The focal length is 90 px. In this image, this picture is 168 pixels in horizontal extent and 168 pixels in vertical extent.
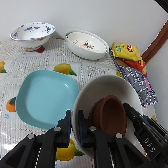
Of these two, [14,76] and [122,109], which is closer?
[122,109]

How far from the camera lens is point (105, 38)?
0.43 meters

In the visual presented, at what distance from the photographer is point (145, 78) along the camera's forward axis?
1.367 ft

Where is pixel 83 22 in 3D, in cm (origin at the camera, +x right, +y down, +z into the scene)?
(0.6, -30.5, 33.8)

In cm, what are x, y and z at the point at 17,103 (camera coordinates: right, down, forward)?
(-13.9, 3.9, 13.7)

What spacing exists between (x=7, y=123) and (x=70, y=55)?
31.5cm

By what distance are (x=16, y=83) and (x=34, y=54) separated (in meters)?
0.14

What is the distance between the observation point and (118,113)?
12.5 centimetres

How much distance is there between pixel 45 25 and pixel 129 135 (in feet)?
1.51

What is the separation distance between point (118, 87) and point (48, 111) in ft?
0.52

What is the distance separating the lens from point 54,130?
67mm

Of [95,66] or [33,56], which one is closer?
[33,56]

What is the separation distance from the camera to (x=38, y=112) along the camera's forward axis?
0.552 ft

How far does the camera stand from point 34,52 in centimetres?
27.3

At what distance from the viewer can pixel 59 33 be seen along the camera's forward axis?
0.36 metres

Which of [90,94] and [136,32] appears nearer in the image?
[90,94]

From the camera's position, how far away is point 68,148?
159mm

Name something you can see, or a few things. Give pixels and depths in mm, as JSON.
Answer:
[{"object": "blue-patterned bowl", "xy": [32, 34], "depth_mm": 291}, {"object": "light blue square plate", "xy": [46, 97], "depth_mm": 194}]
